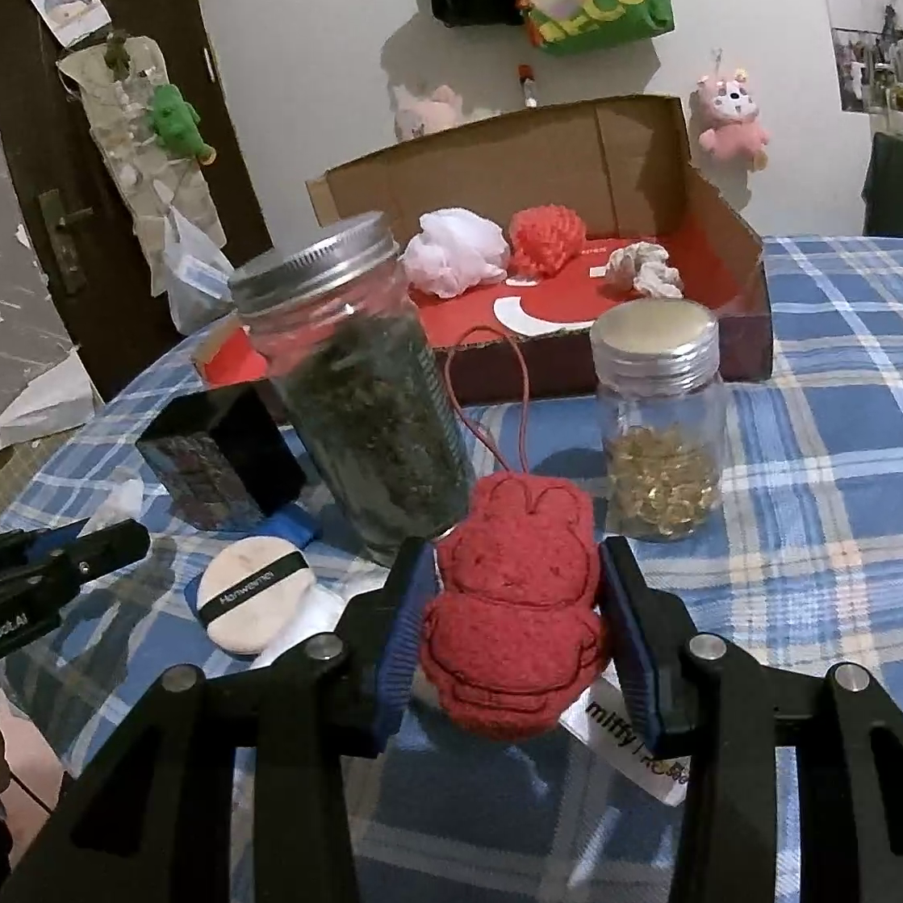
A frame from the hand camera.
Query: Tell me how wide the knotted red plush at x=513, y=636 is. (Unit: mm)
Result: about 35 millimeters
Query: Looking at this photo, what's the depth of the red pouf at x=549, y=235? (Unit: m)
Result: about 0.387 meters
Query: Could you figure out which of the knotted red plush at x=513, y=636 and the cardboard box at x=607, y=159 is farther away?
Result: the cardboard box
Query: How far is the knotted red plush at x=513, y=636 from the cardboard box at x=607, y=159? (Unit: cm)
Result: about 42.7 centimeters
